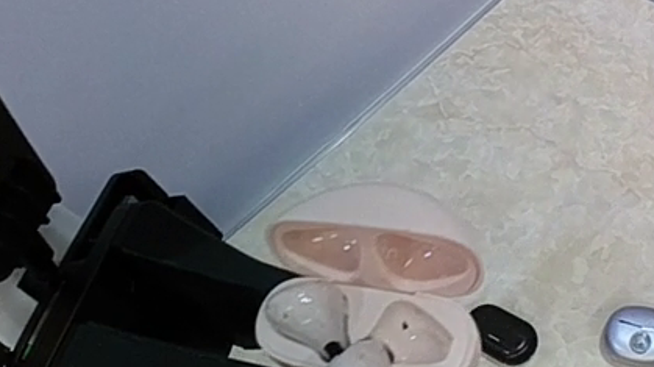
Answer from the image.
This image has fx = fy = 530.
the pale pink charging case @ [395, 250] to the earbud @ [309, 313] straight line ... 2.1 centimetres
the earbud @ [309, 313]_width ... 1.7 centimetres
